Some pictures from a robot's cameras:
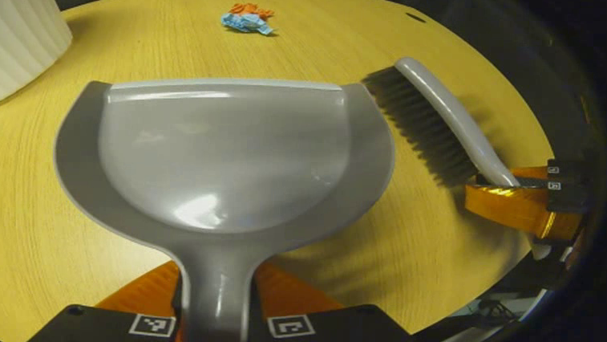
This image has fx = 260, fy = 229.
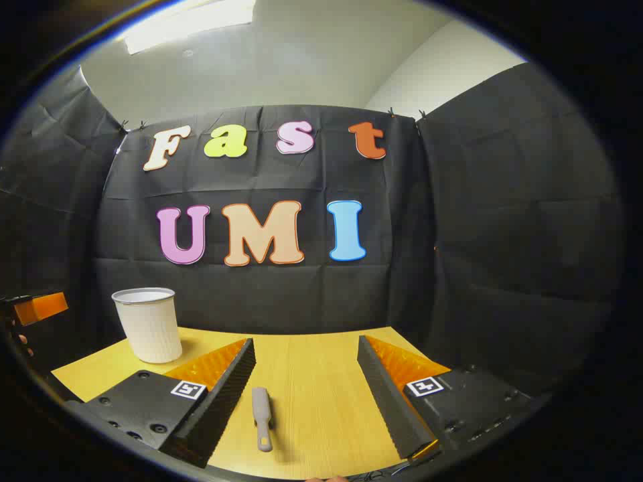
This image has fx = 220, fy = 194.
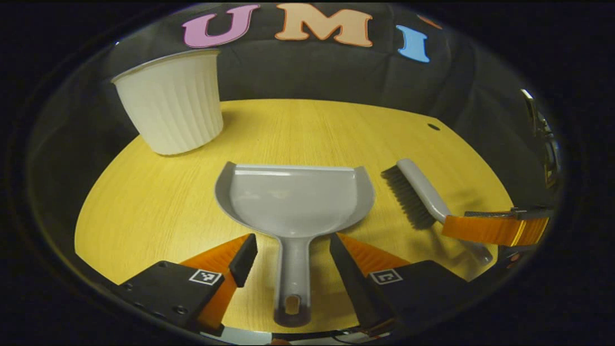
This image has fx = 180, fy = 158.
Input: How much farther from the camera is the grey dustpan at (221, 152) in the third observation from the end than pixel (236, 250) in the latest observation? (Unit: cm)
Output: 4.1 centimetres.
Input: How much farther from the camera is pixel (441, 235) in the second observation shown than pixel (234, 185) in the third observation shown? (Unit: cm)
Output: 78.3 centimetres.
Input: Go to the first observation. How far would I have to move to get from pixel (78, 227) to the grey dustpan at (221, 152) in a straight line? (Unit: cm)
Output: 11.1 centimetres.
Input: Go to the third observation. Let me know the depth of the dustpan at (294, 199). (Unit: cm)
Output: 24.9 centimetres.
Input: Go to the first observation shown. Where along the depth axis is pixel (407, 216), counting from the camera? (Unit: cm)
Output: 18.1 centimetres.
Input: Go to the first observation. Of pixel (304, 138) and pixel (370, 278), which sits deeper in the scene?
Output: Pixel (304, 138).
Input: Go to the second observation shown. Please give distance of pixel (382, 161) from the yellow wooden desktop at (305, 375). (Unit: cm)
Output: 119.8 centimetres.
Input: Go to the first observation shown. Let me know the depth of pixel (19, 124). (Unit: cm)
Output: 11.6 centimetres.
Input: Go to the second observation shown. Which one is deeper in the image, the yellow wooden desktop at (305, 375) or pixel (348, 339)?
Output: Pixel (348, 339).
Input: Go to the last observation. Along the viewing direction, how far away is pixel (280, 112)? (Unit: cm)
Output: 49.7 centimetres.
